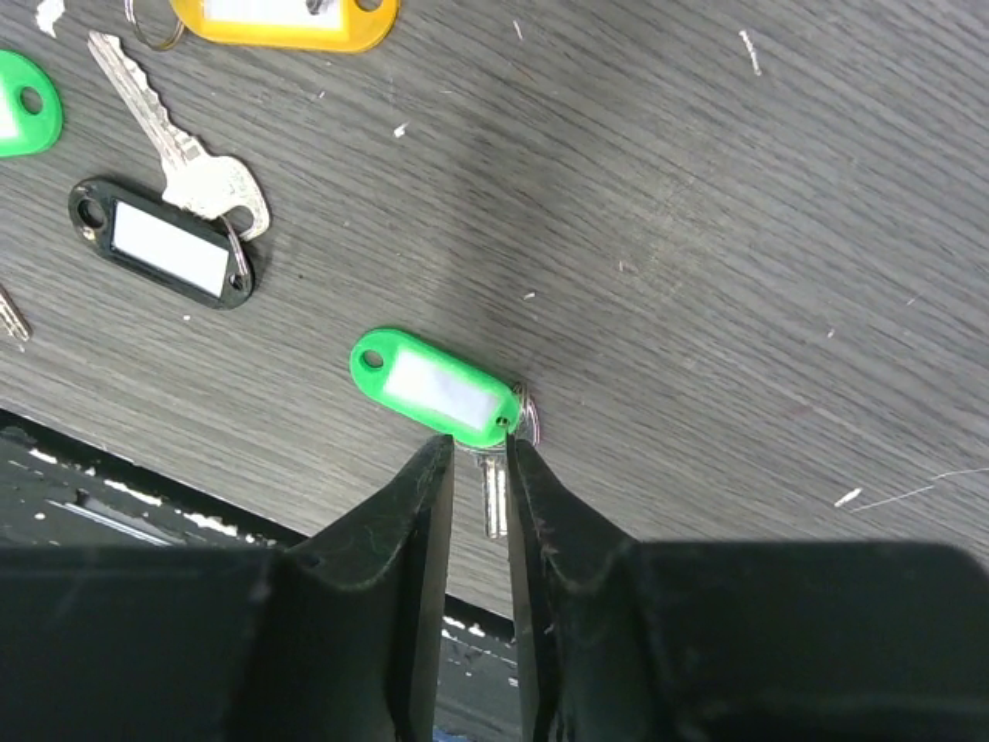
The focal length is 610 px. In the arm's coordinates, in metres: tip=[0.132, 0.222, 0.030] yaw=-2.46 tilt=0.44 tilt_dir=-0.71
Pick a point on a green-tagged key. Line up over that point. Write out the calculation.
Green-tagged key: pixel (28, 99)
Spot straight below the gripper: (483, 415)
Gap right in the image ≈ -0.106 m
Gap up in the image ≈ 0.079 m
Image right, in the arm's axes = (cos(yaw), sin(yaw)) = (cos(-2.46), sin(-2.46)) = (-0.777, -0.630)
Image up, in the arm's axes = (-sin(yaw), cos(yaw)) = (0.630, -0.777)
Move = gap right · image right + gap up · image up = -0.106 · (-0.777, -0.630) + 0.079 · (0.630, -0.777) = (0.132, 0.005) m
New position = tip + move = (0.132, 0.222) + (0.132, 0.005) = (0.264, 0.227) m
Distance to move = √(0.132² + 0.005²) = 0.132 m
Lined up to begin with (within 0.02 m)? 0.132 ≥ 0.02, so no
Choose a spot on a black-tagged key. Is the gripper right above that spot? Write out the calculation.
Black-tagged key: pixel (156, 240)
Spot straight below the gripper: (483, 415)
Gap right in the image ≈ -0.080 m
Gap up in the image ≈ 0.047 m
Image right, in the arm's axes = (cos(yaw), sin(yaw)) = (cos(-2.46), sin(-2.46)) = (-0.777, -0.630)
Image up, in the arm's axes = (-sin(yaw), cos(yaw)) = (0.630, -0.777)
Move = gap right · image right + gap up · image up = -0.080 · (-0.777, -0.630) + 0.047 · (0.630, -0.777) = (0.092, 0.014) m
New position = tip + move = (0.132, 0.222) + (0.092, 0.014) = (0.224, 0.236) m
Distance to move = √(0.092² + 0.014²) = 0.093 m
Lined up (within 0.02 m)? 0.093 ≥ 0.02, so no
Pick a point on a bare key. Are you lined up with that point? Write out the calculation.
Bare key: pixel (207, 186)
Spot straight below the gripper: (483, 415)
Gap right in the image ≈ -0.066 m
Gap up in the image ≈ 0.060 m
Image right, in the arm's axes = (cos(yaw), sin(yaw)) = (cos(-2.46), sin(-2.46)) = (-0.777, -0.630)
Image up, in the arm's axes = (-sin(yaw), cos(yaw)) = (0.630, -0.777)
Move = gap right · image right + gap up · image up = -0.066 · (-0.777, -0.630) + 0.060 · (0.630, -0.777) = (0.089, -0.005) m
New position = tip + move = (0.132, 0.222) + (0.089, -0.005) = (0.221, 0.217) m
Distance to move = √(0.089² + (-0.005)²) = 0.089 m
Lined up (within 0.02 m)? 0.089 ≥ 0.02, so no
